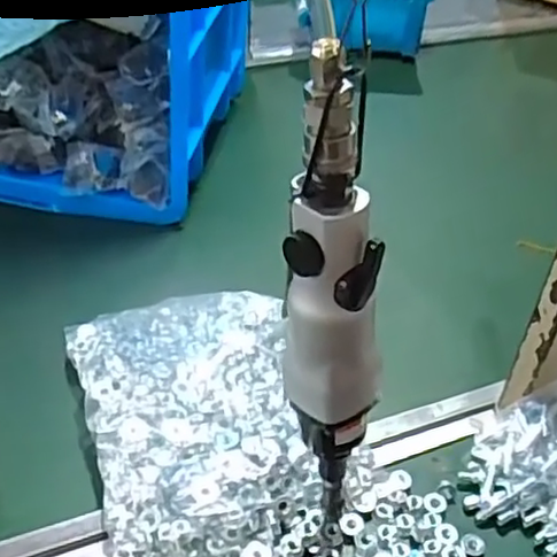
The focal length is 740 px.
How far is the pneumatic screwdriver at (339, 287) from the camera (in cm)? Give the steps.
Opposite edges: (336, 37), (333, 537)
Actual span parallel to the image plane ≈ 25.6 cm
Span in the image = √((336 − 333)² + (537 − 37)²) = 500 px
Depth = focal length × actual span / span in the image = 740 × 25.6 / 500 = 37.9 cm
